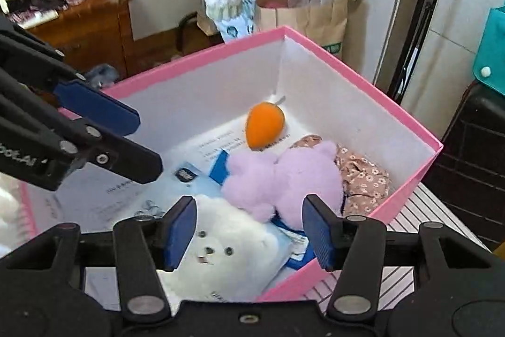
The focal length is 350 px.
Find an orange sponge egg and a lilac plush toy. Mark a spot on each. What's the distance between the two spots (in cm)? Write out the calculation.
Orange sponge egg: pixel (265, 123), depth ≈ 36.3 cm
Lilac plush toy: pixel (262, 184), depth ≈ 28.3 cm
Gap in the image plane ≈ 5.1 cm
Depth gap = 36.3 − 28.3 = 8.0 cm
Distance = √(gap in the image plane² + depth gap²) = √(5.1² + 8.0²) = 9.5 cm
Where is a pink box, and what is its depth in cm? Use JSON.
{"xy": [197, 97], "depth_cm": 34.2}
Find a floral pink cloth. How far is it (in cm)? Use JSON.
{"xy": [366, 182], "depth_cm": 30.2}
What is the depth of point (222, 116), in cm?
38.5
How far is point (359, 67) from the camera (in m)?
1.35
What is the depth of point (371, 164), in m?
0.32
